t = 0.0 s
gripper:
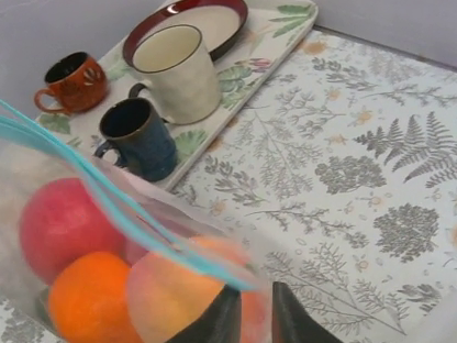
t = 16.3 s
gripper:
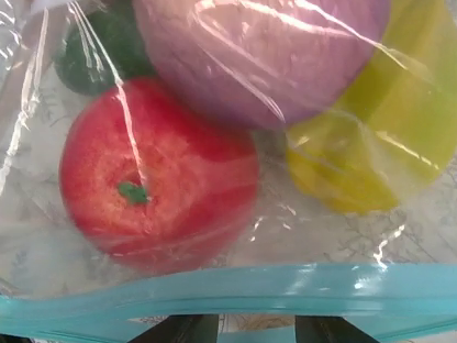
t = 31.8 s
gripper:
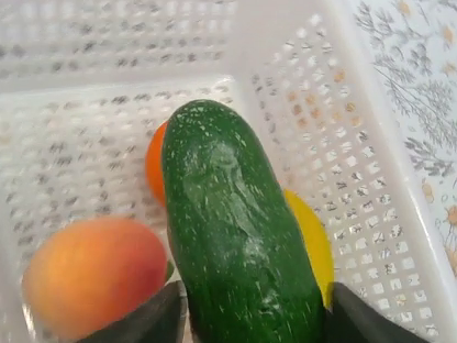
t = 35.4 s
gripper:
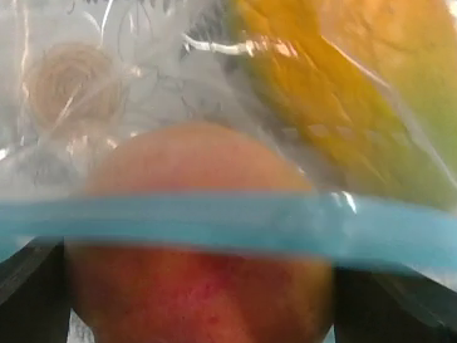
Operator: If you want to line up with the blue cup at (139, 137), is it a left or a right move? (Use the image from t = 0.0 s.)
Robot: My answer: left.
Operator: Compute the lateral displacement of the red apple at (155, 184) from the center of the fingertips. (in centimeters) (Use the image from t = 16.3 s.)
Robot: That's 3.6 centimeters to the left.
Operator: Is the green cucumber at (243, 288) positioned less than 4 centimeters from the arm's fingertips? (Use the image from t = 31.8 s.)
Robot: yes
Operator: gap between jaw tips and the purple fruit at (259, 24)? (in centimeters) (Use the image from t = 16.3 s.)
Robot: I'd put it at 8.6 centimeters.
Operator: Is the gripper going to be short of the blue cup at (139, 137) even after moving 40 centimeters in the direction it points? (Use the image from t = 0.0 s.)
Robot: no
